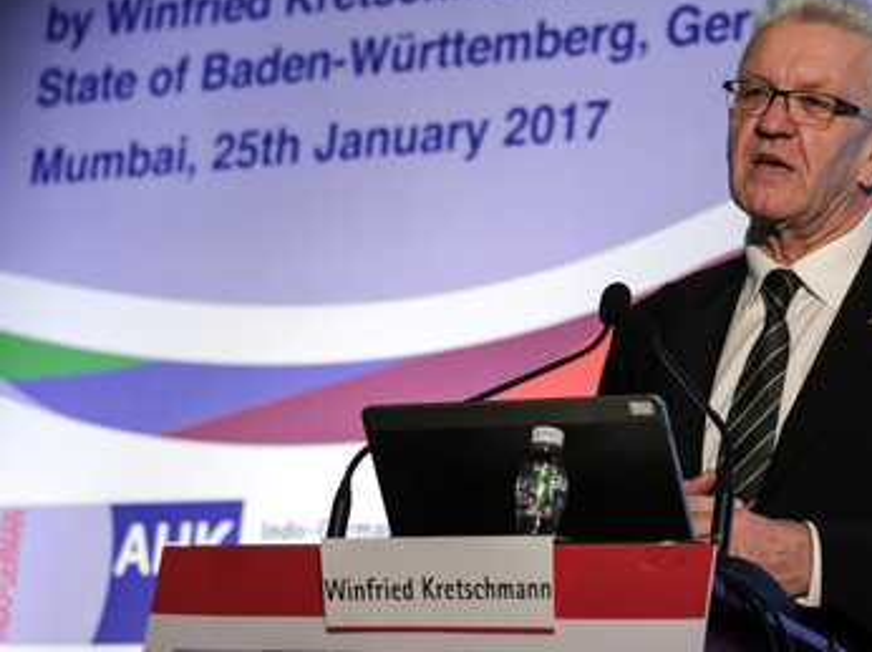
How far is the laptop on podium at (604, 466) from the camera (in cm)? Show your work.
Edge pixels: (376, 481), (682, 470)
Physical span across the line of sight ≈ 35.4 cm
Apparent span = √((682 − 376)² + (481 − 470)²) = 306 px
Focal length ≈ 4040 px
Distance = focal length × physical span / apparent span = 4040 × 35.4 / 306 = 467.4 cm
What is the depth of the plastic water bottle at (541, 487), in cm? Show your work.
Edge pixels: (545, 425), (538, 535)
Physical span across the line of sight ≈ 12.6 cm
Apparent span = √((545 − 538)² + (535 − 425)²) = 110 px
Distance = focal length × physical span / apparent span = 4040 × 12.6 / 110 = 462.8 cm
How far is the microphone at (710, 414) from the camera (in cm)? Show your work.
Edge pixels: (657, 320), (728, 558)
Physical span across the line of sight ≈ 28.4 cm
Apparent span = √((728 − 657)² + (558 − 320)²) = 248 px
Distance = focal length × physical span / apparent span = 4040 × 28.4 / 248 = 462.6 cm
